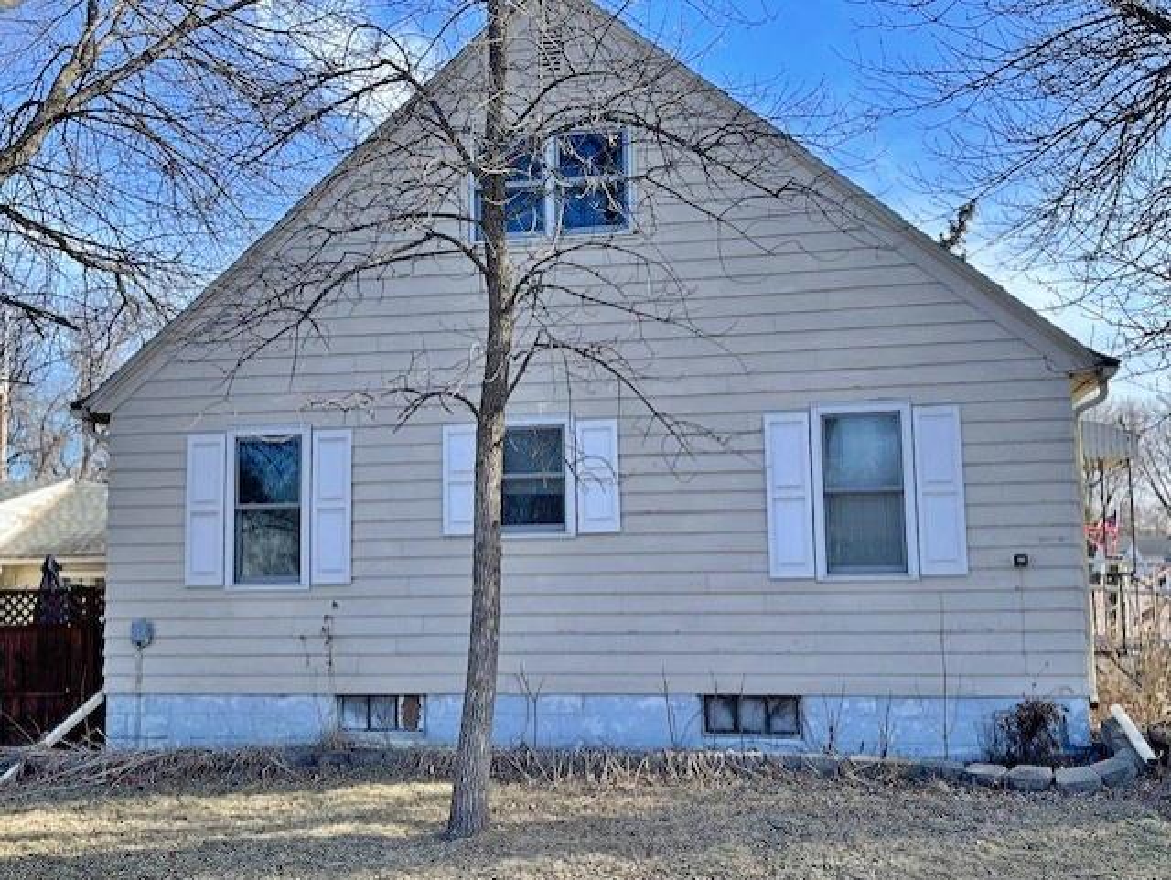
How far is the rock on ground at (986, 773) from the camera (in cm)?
739.5
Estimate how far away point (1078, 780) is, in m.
7.125
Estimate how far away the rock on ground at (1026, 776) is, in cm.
722.5
